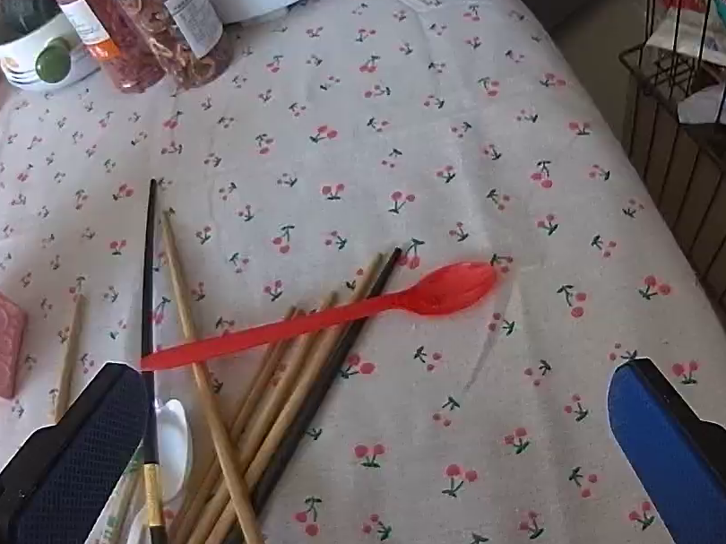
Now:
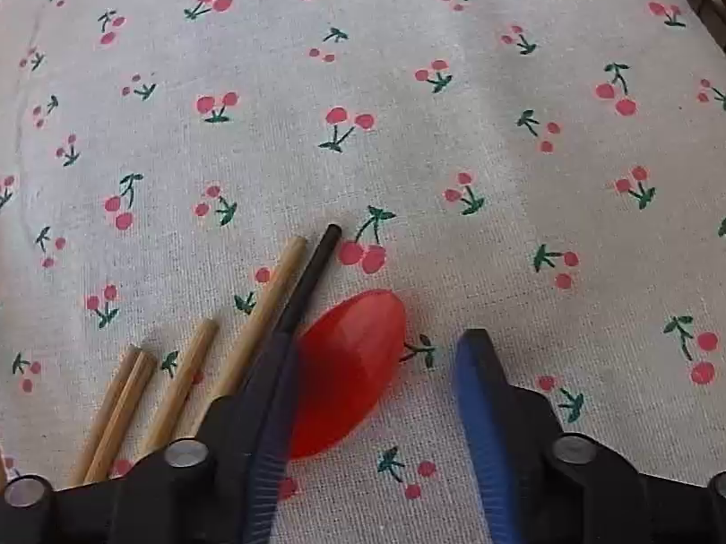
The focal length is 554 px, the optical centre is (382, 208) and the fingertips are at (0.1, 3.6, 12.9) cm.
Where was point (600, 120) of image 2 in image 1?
[532, 192]
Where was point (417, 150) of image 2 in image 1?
[436, 211]
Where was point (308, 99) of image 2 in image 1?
[382, 187]
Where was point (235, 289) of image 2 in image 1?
[346, 279]
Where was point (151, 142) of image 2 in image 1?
[297, 210]
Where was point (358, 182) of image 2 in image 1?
[407, 227]
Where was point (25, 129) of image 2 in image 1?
[214, 201]
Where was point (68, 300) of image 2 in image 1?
[252, 289]
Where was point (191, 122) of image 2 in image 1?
[319, 199]
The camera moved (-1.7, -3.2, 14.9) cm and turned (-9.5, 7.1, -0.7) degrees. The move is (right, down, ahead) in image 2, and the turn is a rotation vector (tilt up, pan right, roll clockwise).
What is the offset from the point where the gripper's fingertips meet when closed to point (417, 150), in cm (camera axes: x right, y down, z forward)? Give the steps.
Same point in image 1: (436, 211)
Lens distortion: small
With the camera's turn undone = (436, 211) rotated by (9.5, -7.1, 0.7) degrees = (368, 119)
Shift in x = 368 - 417 = -49 px
Pixels from centre = 368 - 382 = -14 px
Depth = (focal length * move right - pixels from centre * move ahead) / shift = (554 * (-1.7) - (-14) * 14.9) / (-49) = (-941.8 - (-208.6)) / (-49) = -733.2 / (-49) = 15.0 cm
Right of the camera = (x - centre x) * depth / focal length = (417 - 382) * 15.0 / 554 = 0.9 cm
Down from the camera = (y - centre y) * depth / focal length = (150 - 208) * 15.0 / 554 = -1.6 cm
Offset = (right, down, depth) - fingertips = (0.9, -1.6, 15.0) - (0.1, 3.6, 12.9) = (0.8, -5.2, 2.1) cm
Between the fingers? no
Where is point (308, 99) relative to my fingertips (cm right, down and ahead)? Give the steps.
Same point in image 1: (382, 187)
Lens distortion: small
With the camera's turn undone = (382, 187) rotated by (9.5, -7.1, 0.7) degrees = (313, 92)
Shift in y = 92 - 99 = -7 px, too small to triangulate
Depth by eye: about 16.0 cm
Right of the camera = (x - centre x) * depth / focal length = (308 - 382) * 16.0 / 554 = -2.1 cm
Down from the camera = (y - centre y) * depth / focal length = (99 - 208) * 16.0 / 554 = -3.1 cm
Offset = (right, down, depth) - fingertips = (-2.1, -3.1, 16.0) - (0.1, 3.6, 12.9) = (-2.2, -6.7, 3.1) cm
Between the fingers? no
